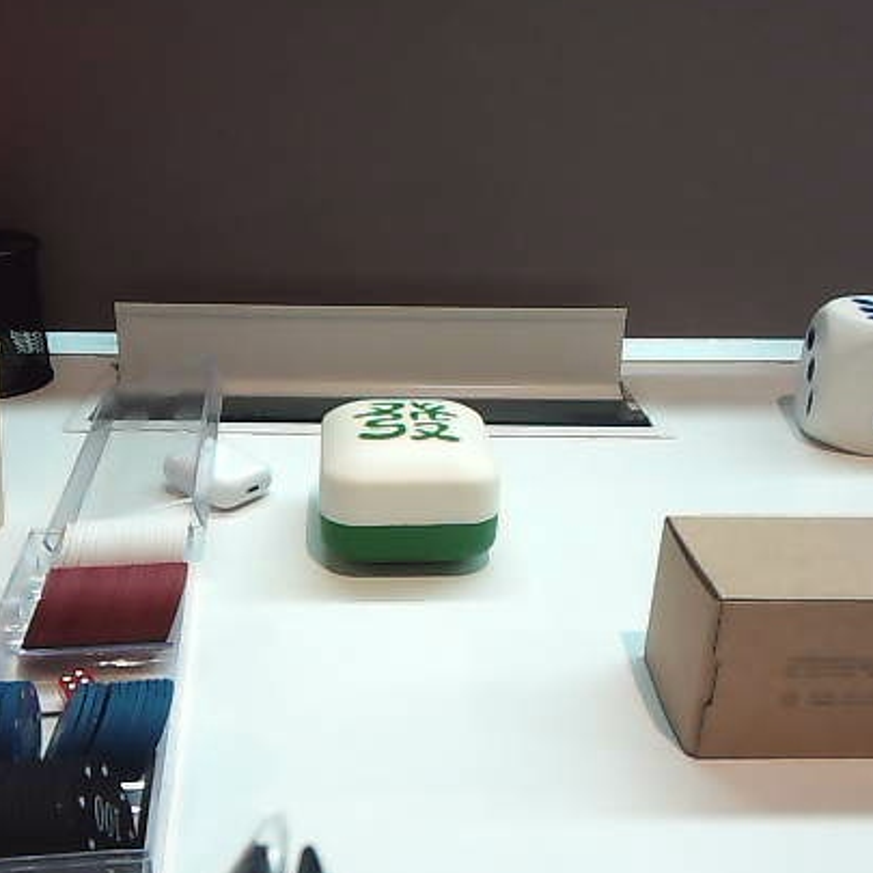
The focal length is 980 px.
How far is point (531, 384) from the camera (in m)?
0.714
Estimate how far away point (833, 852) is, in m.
0.318
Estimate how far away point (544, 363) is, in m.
0.712
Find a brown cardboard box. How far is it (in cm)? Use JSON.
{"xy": [809, 636], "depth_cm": 33.7}
